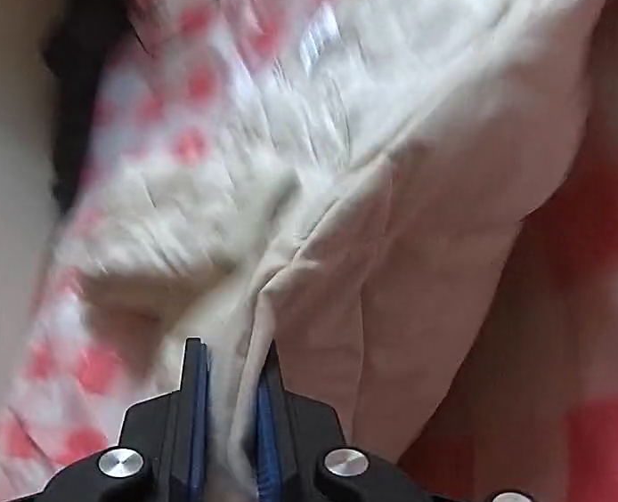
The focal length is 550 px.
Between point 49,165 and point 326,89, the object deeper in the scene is point 49,165.
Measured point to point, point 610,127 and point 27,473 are 24.4 in apart.
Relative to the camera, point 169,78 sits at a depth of 34.0 in.
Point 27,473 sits 20.6 in from the camera.
